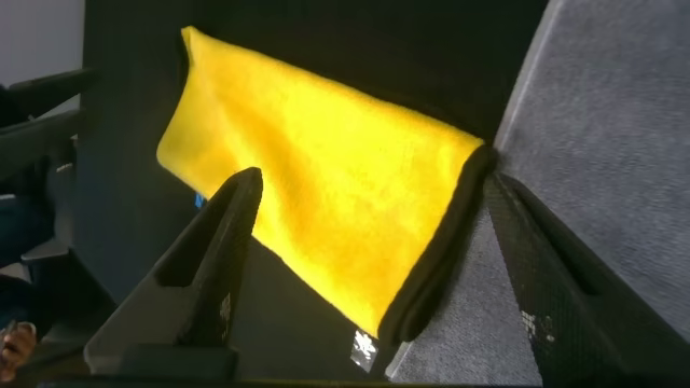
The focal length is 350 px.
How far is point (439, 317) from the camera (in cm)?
21.0
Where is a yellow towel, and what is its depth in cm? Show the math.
Pixel: (322, 184)
Edge pixels: (278, 256), (342, 84)
Size in the image = √((342 - 278)² + (256 - 84)²) = 184 px
Physical size ≈ 13.3 cm
Depth = focal length · physical size / size in the image = 350 · 13.3 / 184 = 25.3 cm
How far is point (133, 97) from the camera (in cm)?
44.2
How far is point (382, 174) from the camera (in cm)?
21.6
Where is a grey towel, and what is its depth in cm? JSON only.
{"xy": [615, 140], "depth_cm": 15.7}
